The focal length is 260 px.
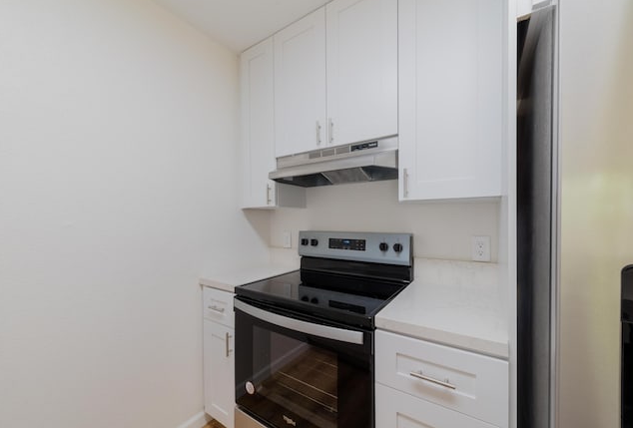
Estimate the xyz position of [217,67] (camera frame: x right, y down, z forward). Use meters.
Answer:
(-0.65, -0.96, 1.66)

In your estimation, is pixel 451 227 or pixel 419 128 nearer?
pixel 419 128

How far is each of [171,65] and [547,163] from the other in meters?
1.74

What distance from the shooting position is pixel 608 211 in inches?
19.4

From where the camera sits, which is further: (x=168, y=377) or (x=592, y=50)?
(x=168, y=377)

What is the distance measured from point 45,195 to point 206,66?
1.10 metres

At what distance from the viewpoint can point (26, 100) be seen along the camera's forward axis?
953 mm

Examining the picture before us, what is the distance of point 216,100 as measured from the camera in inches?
65.3

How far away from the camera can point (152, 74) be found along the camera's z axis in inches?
52.6

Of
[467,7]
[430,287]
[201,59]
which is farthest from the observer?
[201,59]

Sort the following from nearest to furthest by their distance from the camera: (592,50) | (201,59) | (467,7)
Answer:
1. (592,50)
2. (467,7)
3. (201,59)

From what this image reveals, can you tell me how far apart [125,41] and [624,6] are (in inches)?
68.3

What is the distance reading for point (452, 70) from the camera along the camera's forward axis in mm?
1049

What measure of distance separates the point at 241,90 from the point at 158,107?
61cm

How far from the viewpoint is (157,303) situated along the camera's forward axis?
1345 millimetres

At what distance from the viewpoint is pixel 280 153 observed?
1.59m

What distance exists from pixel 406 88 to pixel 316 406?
4.72 feet

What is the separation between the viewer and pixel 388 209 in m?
1.54

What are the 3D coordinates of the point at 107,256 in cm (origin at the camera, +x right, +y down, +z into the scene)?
(-95, 20, 116)

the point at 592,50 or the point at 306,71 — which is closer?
the point at 592,50

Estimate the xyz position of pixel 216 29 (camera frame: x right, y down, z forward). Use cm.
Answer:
(-61, -112, 155)

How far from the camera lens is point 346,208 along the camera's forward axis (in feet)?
5.58

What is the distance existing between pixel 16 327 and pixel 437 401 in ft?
4.88
